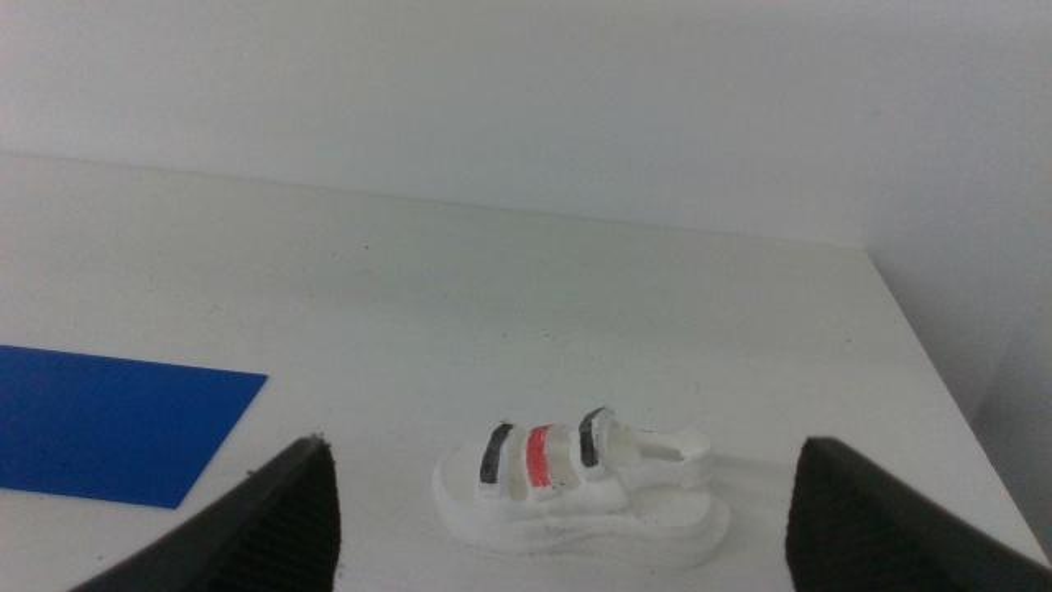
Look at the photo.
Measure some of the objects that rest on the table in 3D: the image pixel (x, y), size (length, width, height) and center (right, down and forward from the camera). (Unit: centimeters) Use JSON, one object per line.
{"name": "white shoe", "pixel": [602, 485], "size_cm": [12.8, 4.4, 5.2], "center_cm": [2.5, 7.8, 31.9]}

